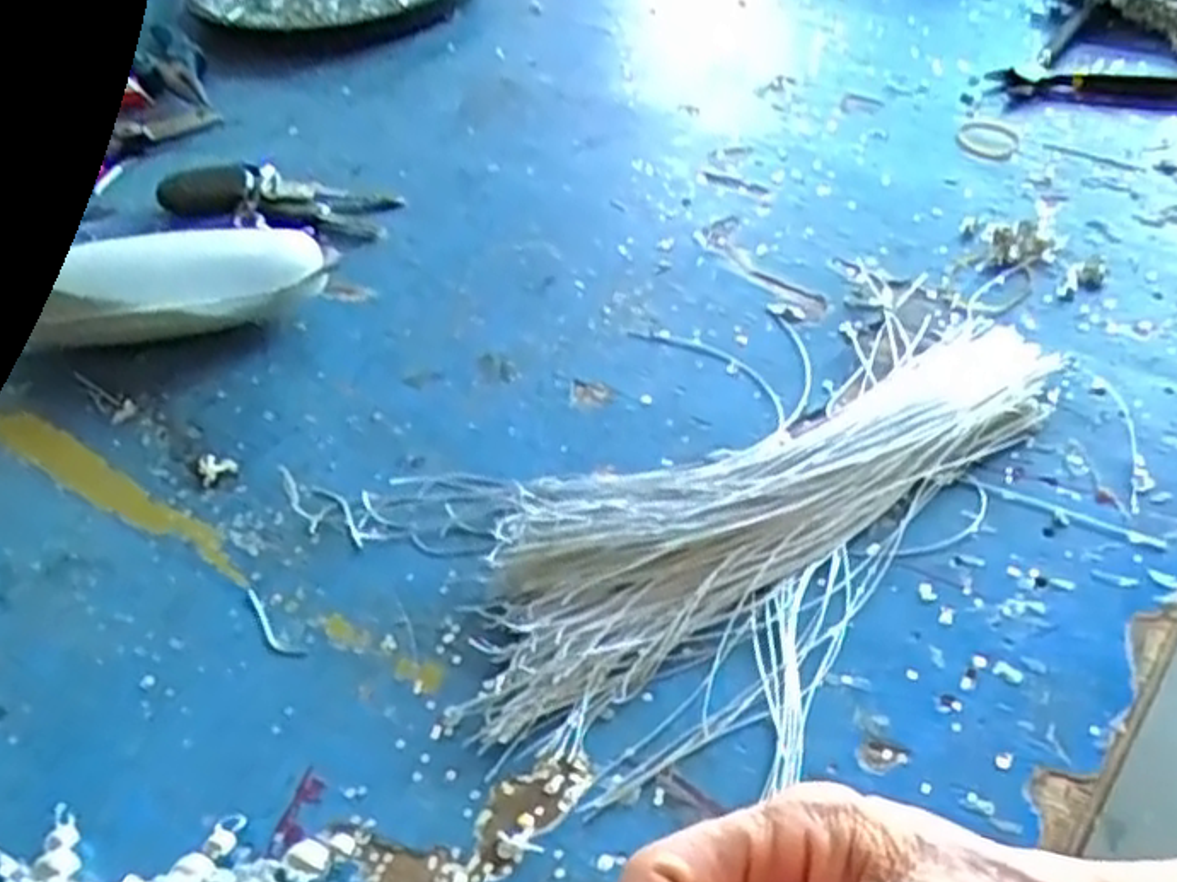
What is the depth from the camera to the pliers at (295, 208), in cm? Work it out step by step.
Edge pixels: (162, 178), (397, 210)
Actual span parallel to the image plane: about 13.0 cm
Apparent span = sqrt((397 - 162)^2 + (210 - 178)^2) = 237 px
Focal length: about 1070 px
Depth = focal length * actual span / apparent span = 1070 * 13.0 / 237 = 58.7 cm
